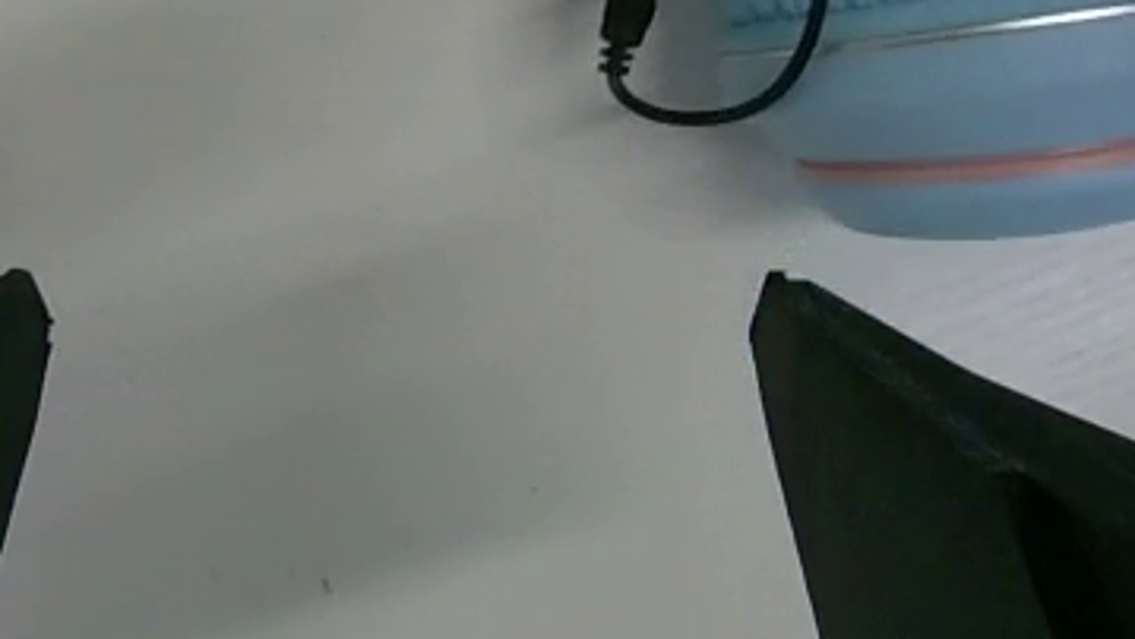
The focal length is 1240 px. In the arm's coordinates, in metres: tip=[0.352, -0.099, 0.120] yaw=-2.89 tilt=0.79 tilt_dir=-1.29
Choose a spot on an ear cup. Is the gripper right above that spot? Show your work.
Ear cup: at (899, 93)
Going straight down, the gripper lands at: (433, 195)
Error right in the image ≈ 0.074 m
Error up in the image ≈ 0.023 m
Image right, in the arm's axes = (cos(yaw), sin(yaw)) = (cos(-2.89), sin(-2.89)) = (-0.969, -0.249)
Image up, in the arm's axes = (-sin(yaw), cos(yaw)) = (0.249, -0.969)
Move = error right × image right + error up × image up = 0.074 × (-0.969, -0.249) + 0.023 × (0.249, -0.969) = (-0.066, -0.041) m
Target = tip + move = (0.352, -0.099) + (-0.066, -0.041) = (0.286, -0.140) m
Length of the move = √((-0.066)² + (-0.041)²) = 0.078 m
Lined up (within 0.02 m)? 0.078 ≥ 0.02, so no
